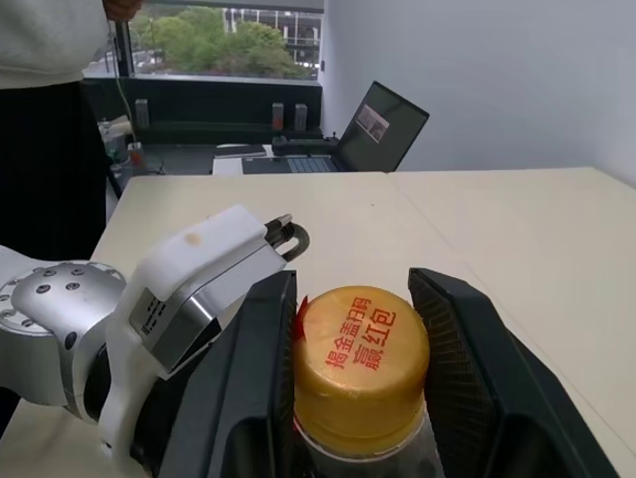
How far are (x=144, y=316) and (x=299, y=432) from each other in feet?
0.244

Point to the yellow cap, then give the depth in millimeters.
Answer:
[360, 352], 82 millimeters

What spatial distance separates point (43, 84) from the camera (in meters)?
0.580

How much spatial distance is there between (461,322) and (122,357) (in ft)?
0.402

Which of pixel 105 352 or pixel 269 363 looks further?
pixel 105 352

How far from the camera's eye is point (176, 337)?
0.432 ft

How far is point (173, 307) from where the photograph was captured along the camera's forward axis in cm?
12.8

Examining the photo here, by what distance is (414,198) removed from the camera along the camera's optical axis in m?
0.668

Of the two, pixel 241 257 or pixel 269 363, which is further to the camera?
pixel 241 257

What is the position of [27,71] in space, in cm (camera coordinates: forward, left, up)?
(55.0, 38.0, 21.9)

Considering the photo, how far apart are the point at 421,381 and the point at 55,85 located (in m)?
0.712

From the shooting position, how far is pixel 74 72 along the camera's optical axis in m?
0.614

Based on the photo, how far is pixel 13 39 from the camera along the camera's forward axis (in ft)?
1.677

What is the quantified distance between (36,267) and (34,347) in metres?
0.056

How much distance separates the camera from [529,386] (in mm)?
63

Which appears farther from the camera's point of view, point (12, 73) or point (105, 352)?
point (12, 73)

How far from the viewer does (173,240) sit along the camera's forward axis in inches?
5.20

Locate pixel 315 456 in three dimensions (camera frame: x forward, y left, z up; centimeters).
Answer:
(8.5, 0.0, -4.3)
